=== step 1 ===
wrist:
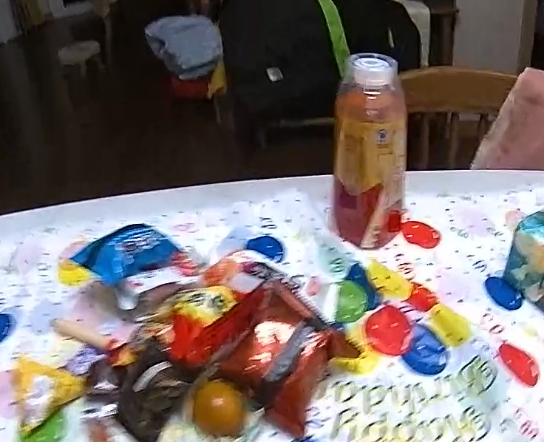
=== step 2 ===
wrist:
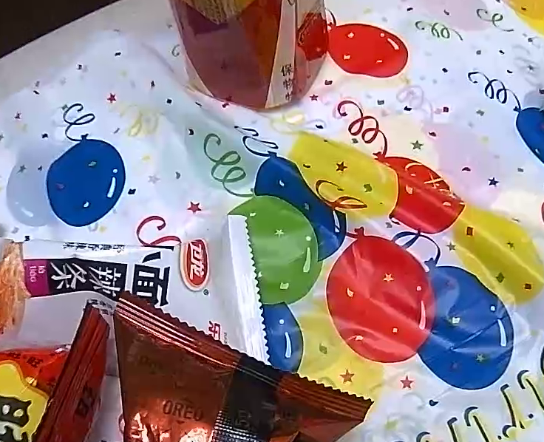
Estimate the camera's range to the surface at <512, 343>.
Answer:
It's roughly 20.6 cm from the lens.
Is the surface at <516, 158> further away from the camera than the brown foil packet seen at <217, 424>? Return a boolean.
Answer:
True
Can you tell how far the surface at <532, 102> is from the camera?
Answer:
It's about 26.6 cm away.
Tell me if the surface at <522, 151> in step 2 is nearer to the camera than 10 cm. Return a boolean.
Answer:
False
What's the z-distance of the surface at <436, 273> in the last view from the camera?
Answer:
About 22.2 cm.
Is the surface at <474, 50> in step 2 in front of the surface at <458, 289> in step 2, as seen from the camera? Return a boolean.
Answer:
False
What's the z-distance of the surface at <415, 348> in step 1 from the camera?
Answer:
That's 44.3 cm.
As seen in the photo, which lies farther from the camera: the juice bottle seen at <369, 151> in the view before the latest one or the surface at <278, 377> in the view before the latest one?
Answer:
I'd go with the juice bottle seen at <369, 151> in the view before the latest one.
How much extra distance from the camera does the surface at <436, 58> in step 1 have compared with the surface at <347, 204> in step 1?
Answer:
Something like 148.5 cm.
